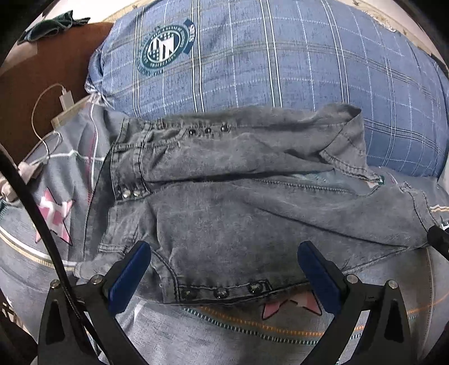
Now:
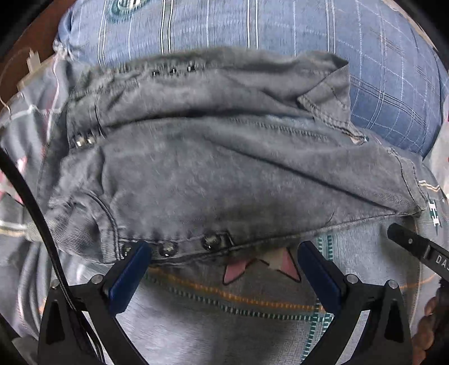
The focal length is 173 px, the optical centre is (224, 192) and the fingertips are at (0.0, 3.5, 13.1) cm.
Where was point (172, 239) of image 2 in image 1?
[223, 286]
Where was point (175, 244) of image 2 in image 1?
[227, 289]
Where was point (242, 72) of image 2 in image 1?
[269, 131]
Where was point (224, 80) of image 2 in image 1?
[255, 143]
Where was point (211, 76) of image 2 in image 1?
[243, 139]
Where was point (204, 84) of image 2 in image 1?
[239, 148]
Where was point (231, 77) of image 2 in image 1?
[261, 141]
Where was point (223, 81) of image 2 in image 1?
[255, 145]
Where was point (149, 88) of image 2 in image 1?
[189, 149]
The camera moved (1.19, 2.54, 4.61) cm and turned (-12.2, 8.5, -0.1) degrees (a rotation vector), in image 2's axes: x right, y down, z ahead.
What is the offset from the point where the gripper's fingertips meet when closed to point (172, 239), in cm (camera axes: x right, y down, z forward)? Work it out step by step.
Match in image 1: (223, 286)
Lens distortion: too large to triangulate
Depth ≈ 13.9 cm
Right of the camera ≈ -4.5 cm
Down from the camera ≈ 4.1 cm
From the fingertips = (right, down, depth) - fingertips = (-4.5, 4.1, 13.9) - (0.0, 3.5, 13.1) = (-4.5, 0.6, 0.8) cm
Between the fingers? maybe
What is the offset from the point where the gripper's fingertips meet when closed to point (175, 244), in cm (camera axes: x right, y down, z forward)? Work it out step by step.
Match in image 1: (227, 289)
Lens distortion: too large to triangulate
Depth ≈ 13.6 cm
Right of the camera ≈ -4.1 cm
Down from the camera ≈ 4.3 cm
From the fingertips = (right, down, depth) - fingertips = (-4.1, 4.3, 13.6) - (0.0, 3.5, 13.1) = (-4.1, 0.8, 0.5) cm
Between the fingers? maybe
